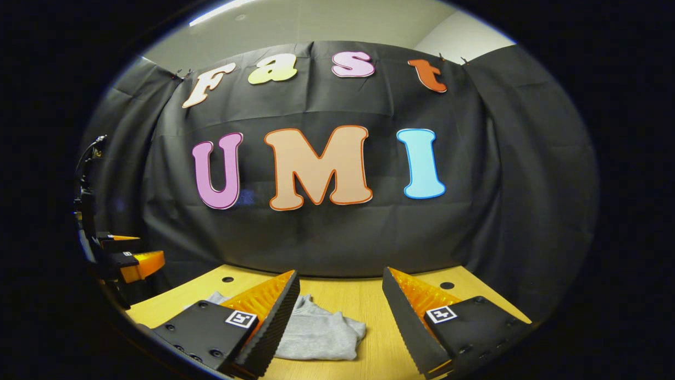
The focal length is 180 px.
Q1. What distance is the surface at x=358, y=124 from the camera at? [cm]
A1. 62.9 cm

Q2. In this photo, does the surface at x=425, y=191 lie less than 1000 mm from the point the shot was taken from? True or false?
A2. true

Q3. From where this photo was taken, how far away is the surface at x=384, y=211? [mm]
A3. 600 mm

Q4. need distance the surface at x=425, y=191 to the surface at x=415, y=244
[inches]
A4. 9.0 in

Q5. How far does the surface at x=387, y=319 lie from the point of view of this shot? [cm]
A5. 33.9 cm

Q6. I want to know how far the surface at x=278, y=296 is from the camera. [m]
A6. 0.091 m

